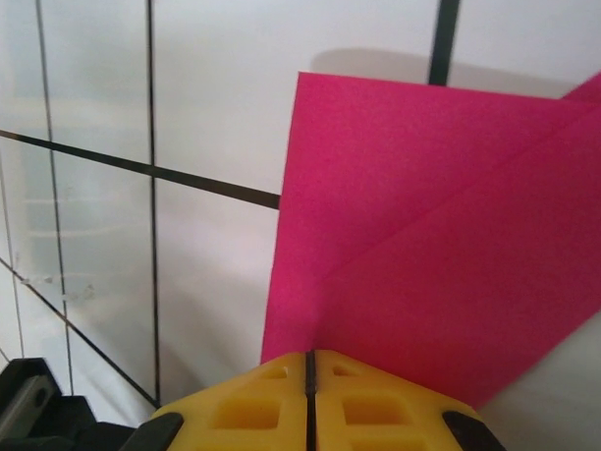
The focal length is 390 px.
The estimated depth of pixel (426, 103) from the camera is 6.9 cm.
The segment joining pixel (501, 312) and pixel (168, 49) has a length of 11.8 cm.
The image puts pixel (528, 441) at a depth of 6.9 cm.
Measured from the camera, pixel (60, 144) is 19.2 cm away.
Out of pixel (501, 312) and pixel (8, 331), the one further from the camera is pixel (8, 331).
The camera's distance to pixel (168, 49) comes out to 12.3 cm.
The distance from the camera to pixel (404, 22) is 7.3 cm.
